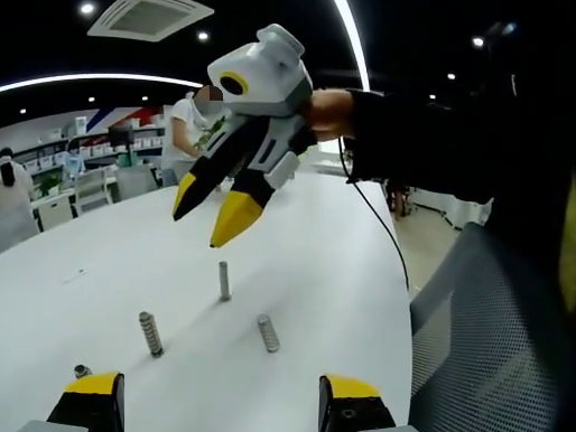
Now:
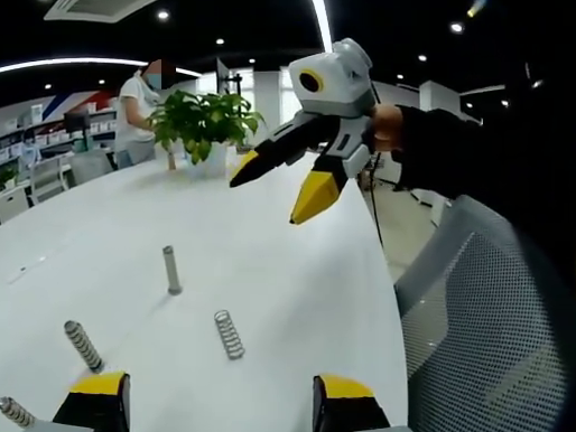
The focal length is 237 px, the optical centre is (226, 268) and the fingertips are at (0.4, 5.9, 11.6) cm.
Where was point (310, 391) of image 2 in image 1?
[318, 390]
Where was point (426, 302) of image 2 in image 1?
[435, 320]
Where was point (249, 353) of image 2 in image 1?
[285, 351]
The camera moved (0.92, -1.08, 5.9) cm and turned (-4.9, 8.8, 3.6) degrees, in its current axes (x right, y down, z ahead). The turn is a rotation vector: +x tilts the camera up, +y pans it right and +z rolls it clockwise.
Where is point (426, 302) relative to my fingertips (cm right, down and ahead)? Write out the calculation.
Match in image 1: (435, 320)
Lens distortion: too large to triangulate
Depth ≈ 21.7 cm
Right of the camera ≈ 25.1 cm
Down from the camera ≈ 4.3 cm
Offset = (right, down, depth) − fingertips = (25.1, 4.3, 21.7) − (0.4, 5.9, 11.6) = (24.7, -1.6, 10.1) cm
Between the fingers? no
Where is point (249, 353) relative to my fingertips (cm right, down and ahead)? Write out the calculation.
Match in image 1: (285, 351)
Lens distortion: small
With the camera's turn undone = (285, 351) rotated by (4.9, -8.8, -3.6) degrees = (251, 324)
Disparity in y = 324 − 353 = -29 px
Pixels from centre = 324 − 268 = 56 px
Depth = (focal length × move down − pixels from centre × move ahead) / disparity = (237 × (-1.08) − 56 × 5.9) / (-29) = (-255.96 − 330.4) / (-29) = -586.36 / (-29) = 20.2 cm
Right of the camera ≈ 2.0 cm
Down from the camera ≈ 7.6 cm
Offset = (right, down, depth) − fingertips = (2.0, 7.6, 20.2) − (0.4, 5.9, 11.6) = (1.6, 1.7, 8.6) cm
Between the fingers? no
